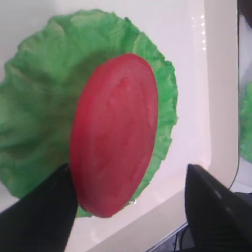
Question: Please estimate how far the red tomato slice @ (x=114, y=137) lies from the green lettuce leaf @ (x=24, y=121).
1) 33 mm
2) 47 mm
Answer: 2

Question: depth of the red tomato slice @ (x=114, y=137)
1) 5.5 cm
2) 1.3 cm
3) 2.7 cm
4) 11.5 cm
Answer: 4

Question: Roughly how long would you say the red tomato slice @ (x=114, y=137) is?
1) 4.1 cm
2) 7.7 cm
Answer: 2

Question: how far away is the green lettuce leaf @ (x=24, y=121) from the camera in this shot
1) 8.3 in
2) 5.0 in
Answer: 2

